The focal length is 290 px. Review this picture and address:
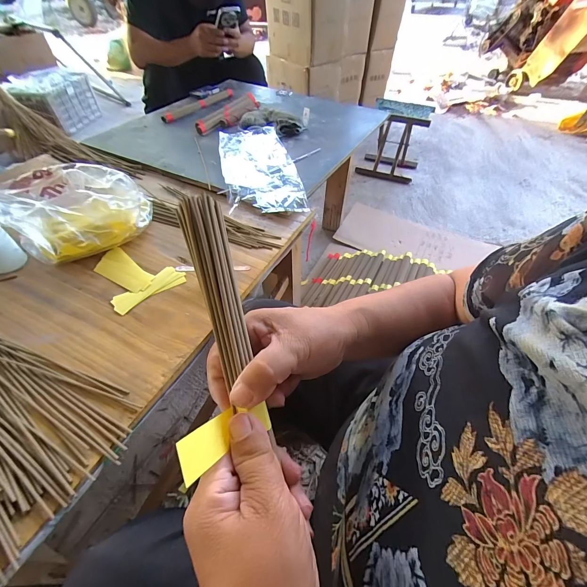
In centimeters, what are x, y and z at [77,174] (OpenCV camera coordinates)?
(-40.2, -22.1, 53.6)

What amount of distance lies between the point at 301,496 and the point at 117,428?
0.268m

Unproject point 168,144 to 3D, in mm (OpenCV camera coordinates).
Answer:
(-359, -427, 826)

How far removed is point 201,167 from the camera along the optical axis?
28.28 inches

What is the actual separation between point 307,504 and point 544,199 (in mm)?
1830

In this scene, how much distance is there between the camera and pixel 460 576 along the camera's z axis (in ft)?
0.384

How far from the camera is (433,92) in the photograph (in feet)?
7.433

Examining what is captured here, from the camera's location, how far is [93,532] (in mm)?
606

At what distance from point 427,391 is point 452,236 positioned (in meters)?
1.225

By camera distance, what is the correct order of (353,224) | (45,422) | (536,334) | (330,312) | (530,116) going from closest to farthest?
(536,334), (330,312), (45,422), (353,224), (530,116)

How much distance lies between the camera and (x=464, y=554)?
12.0cm

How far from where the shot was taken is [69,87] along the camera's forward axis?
6.246 ft

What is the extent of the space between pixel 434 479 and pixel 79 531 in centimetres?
80.0

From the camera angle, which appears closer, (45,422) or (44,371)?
(45,422)

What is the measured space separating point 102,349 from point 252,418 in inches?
13.37

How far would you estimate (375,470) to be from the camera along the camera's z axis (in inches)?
7.46

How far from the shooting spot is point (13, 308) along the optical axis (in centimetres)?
45.0

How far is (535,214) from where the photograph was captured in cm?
130.8

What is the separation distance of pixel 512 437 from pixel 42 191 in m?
0.814

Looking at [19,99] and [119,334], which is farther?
[19,99]

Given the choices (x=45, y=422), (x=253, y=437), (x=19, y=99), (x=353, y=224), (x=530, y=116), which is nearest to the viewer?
(x=253, y=437)

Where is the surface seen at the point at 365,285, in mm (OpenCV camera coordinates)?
(219, -25, 873)
